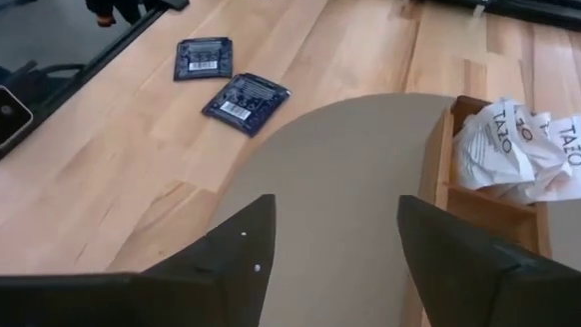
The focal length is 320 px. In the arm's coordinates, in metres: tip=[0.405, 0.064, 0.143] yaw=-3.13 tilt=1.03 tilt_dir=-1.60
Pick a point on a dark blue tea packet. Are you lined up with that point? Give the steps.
Dark blue tea packet: pixel (250, 97)
Where the gripper would land if lowered straight down: (312, 313)
Error right in the image ~ -0.067 m
Error up in the image ~ 0.207 m
Image right, in the arm's axes = (cos(yaw), sin(yaw)) = (cos(-3.13), sin(-3.13)) = (-1.000, -0.012)
Image up, in the arm's axes = (-sin(yaw), cos(yaw)) = (0.012, -1.000)
Move = error right * image right + error up * image up = -0.067 * (-1.000, -0.012) + 0.207 * (0.012, -1.000) = (0.069, -0.206) m
Target = tip + move = (0.405, 0.064) + (0.069, -0.206) = (0.474, -0.142) m
Length of the move = sqrt(0.069**2 + (-0.206)**2) = 0.217 m
Lined up (within 0.02 m)? 0.217 >= 0.02, so no
